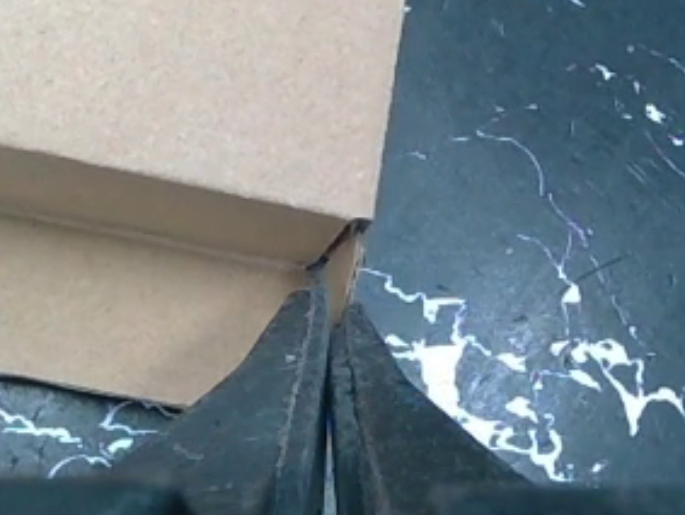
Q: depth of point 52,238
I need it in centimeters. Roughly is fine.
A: 16
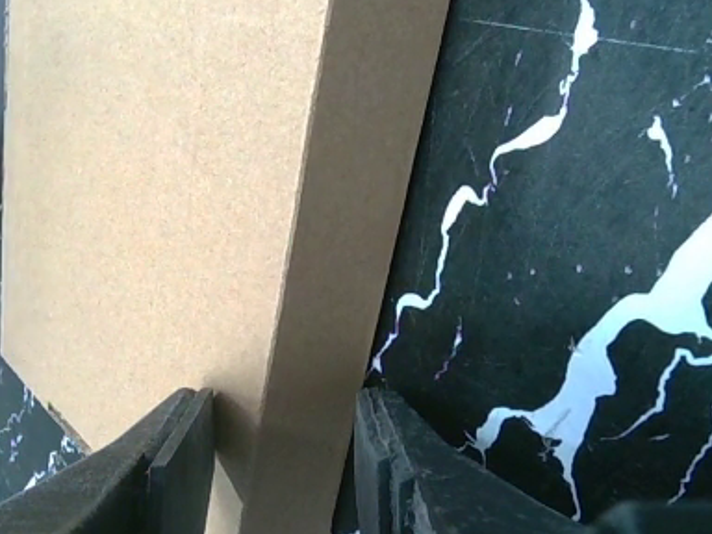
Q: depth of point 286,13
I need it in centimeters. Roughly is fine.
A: 12
